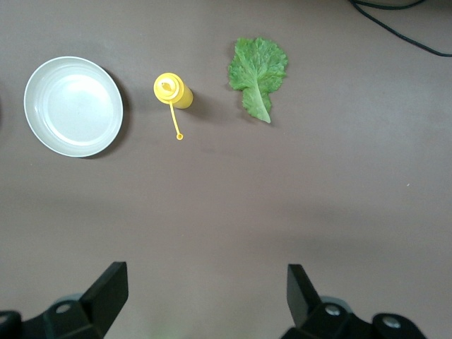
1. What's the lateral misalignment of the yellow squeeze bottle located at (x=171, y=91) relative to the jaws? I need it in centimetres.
7.3cm to the left, approximately.
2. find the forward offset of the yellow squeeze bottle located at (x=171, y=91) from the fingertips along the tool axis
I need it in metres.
Still 0.276m.
